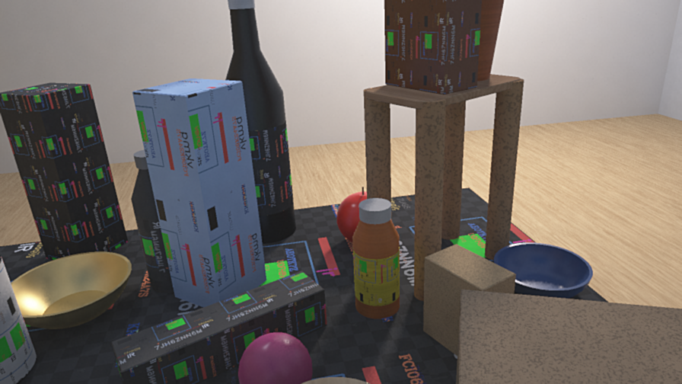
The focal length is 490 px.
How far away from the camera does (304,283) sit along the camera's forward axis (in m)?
0.466

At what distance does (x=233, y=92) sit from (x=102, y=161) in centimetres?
24.8

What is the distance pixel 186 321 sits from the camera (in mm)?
419

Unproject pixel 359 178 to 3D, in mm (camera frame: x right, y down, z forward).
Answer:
(109, -78, 2848)

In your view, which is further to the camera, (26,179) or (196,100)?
(26,179)

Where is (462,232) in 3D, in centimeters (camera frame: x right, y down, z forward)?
(15.7, 5.3, 63.4)

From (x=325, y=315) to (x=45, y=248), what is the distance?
39.1cm

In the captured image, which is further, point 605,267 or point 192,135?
point 605,267

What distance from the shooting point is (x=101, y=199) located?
609 millimetres

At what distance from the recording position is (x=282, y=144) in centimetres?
60.4

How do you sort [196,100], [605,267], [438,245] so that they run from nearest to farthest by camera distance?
[196,100] → [438,245] → [605,267]

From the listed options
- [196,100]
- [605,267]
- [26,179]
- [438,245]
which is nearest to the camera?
[196,100]

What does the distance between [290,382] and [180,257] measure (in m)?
0.205

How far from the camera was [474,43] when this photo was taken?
446 millimetres

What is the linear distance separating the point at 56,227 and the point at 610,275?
5.960 ft

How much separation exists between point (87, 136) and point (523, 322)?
518mm

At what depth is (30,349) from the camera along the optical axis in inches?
16.93

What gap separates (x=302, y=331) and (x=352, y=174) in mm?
2484

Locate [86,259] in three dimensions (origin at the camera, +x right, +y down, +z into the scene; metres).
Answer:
(-0.288, 0.076, 0.553)

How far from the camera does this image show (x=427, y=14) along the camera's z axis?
433mm

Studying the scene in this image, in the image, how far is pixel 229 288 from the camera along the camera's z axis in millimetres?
498

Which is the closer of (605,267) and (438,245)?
(438,245)

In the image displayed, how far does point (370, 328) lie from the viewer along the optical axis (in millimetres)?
464
